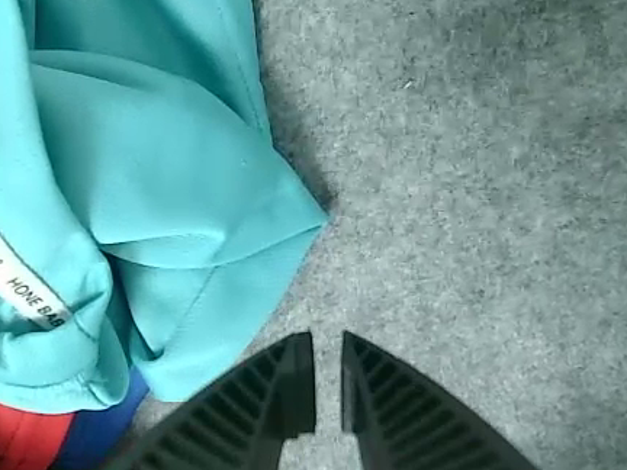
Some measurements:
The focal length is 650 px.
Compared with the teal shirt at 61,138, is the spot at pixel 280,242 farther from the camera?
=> yes
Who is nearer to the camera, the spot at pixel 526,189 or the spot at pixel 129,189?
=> the spot at pixel 129,189
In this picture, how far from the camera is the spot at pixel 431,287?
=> 24.1 cm
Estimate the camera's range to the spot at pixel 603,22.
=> 21.6 cm
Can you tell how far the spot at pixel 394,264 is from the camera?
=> 24.1 cm
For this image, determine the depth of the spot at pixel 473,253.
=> 23.6 cm
